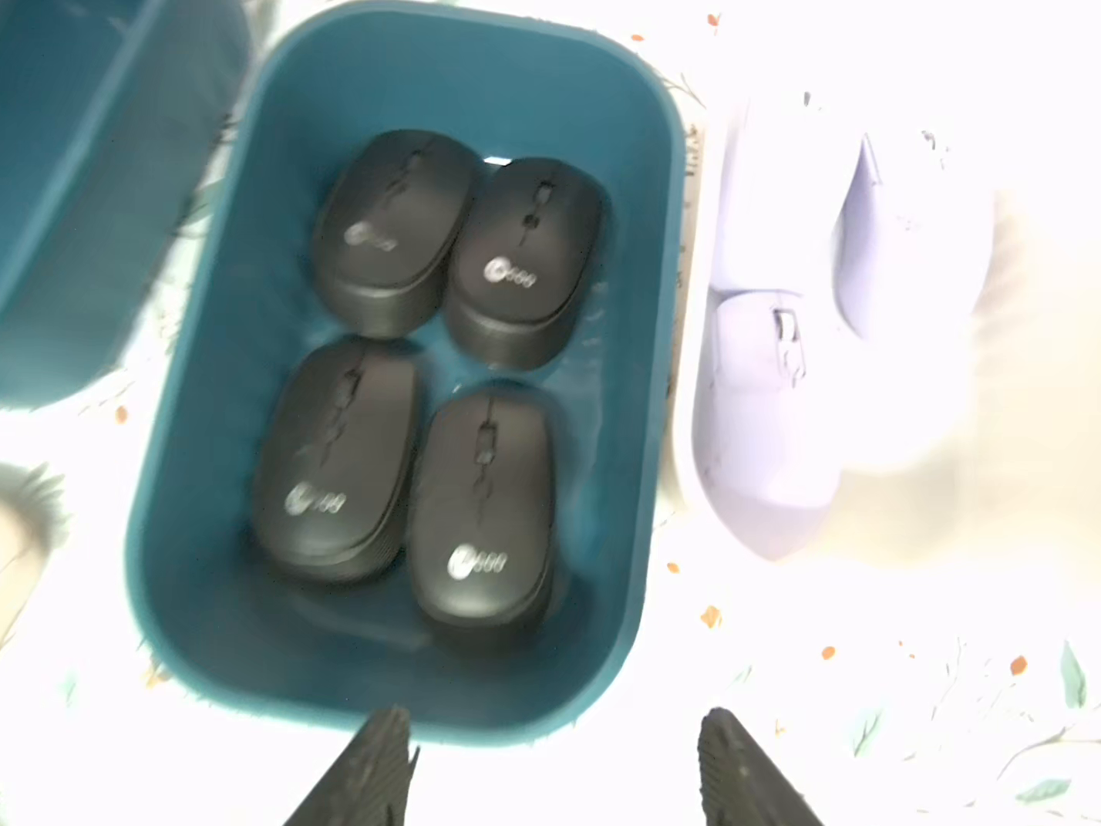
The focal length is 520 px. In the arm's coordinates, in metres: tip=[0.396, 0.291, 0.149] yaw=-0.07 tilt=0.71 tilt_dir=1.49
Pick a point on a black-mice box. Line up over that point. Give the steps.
Black-mice box: pixel (177, 473)
Going straight down, the gripper lands at: (552, 661)
Gap right in the picture ≈ -0.130 m
Gap up in the picture ≈ 0.060 m
Picture right, in the arm's axes = (cos(yaw), sin(yaw)) = (cos(-0.07), sin(-0.07)) = (0.998, -0.070)
Picture up, in the arm's axes = (-sin(yaw), cos(yaw)) = (0.070, 0.998)
Move = gap right · picture right + gap up · picture up = -0.130 · (0.998, -0.070) + 0.060 · (0.070, 0.998) = (-0.126, 0.069) m
Target = tip + move = (0.396, 0.291) + (-0.126, 0.069) = (0.270, 0.360) m
Distance to move = √((-0.126)² + 0.069²) = 0.144 m
Already lined up (within 0.02 m)? 0.144 ≥ 0.02, so no
